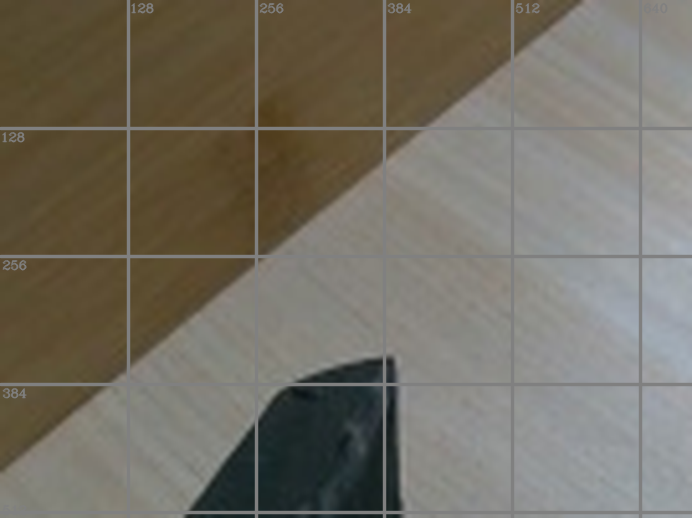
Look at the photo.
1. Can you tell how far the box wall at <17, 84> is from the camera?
Around 123 mm.
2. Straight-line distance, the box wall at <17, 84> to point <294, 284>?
Approximately 49 mm.
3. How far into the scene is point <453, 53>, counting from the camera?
169 mm.
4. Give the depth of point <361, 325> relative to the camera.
Its depth is about 153 mm.
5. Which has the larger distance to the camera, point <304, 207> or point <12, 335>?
My answer is point <304, 207>.
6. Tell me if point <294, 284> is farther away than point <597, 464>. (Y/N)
Y
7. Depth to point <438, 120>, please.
174 mm.
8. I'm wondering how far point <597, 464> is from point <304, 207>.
57 mm
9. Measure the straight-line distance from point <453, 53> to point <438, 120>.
Approximately 11 mm.
